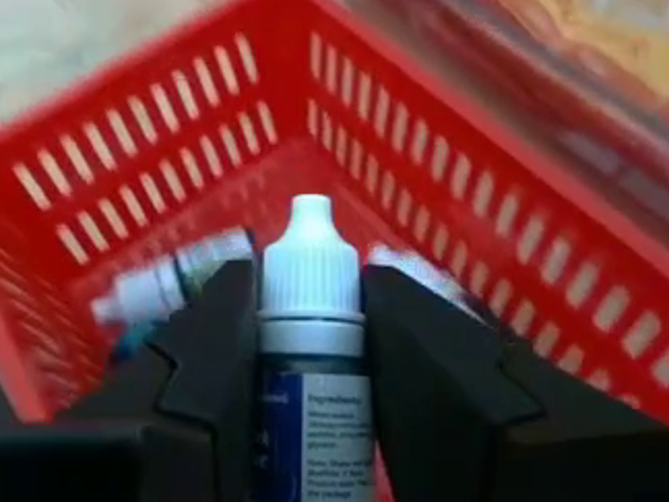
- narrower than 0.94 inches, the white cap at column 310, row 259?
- Yep.
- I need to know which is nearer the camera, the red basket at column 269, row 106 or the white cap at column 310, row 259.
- The white cap.
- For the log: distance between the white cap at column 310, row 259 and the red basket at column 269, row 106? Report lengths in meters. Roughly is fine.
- 0.12 meters.
